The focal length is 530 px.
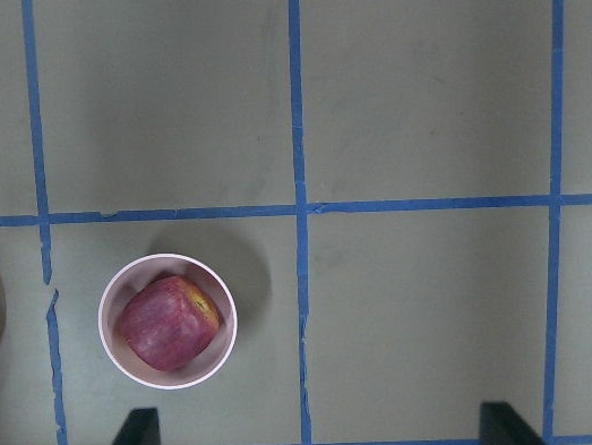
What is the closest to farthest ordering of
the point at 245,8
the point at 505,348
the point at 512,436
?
1. the point at 512,436
2. the point at 245,8
3. the point at 505,348

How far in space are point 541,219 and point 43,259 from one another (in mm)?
474

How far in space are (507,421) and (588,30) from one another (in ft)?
1.540

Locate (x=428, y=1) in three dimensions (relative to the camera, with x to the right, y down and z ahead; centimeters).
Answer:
(12.0, -20.0, 48.2)

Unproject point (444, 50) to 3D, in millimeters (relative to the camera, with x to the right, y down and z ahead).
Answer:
(135, -157, 486)

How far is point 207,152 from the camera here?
49.1 centimetres

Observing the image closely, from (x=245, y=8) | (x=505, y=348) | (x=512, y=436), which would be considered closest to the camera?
(x=512, y=436)

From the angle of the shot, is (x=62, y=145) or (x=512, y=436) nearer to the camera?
(x=512, y=436)

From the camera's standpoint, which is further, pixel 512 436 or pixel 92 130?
pixel 92 130

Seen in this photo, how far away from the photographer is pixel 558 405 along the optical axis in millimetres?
517

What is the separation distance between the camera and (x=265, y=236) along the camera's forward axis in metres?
0.500

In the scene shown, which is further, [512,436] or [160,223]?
[160,223]

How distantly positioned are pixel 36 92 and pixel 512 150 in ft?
1.460

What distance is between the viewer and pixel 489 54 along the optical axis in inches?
19.20

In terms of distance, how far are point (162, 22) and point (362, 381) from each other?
0.387 m

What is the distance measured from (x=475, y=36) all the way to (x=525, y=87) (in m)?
0.066

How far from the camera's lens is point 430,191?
1.631 ft

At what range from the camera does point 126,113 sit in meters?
0.485

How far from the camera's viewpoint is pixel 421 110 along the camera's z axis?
0.491 meters

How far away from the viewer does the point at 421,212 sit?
0.498 m

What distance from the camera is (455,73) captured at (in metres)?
0.488

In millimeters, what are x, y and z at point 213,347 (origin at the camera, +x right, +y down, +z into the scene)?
(-75, 114, 476)

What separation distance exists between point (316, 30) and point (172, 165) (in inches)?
7.17
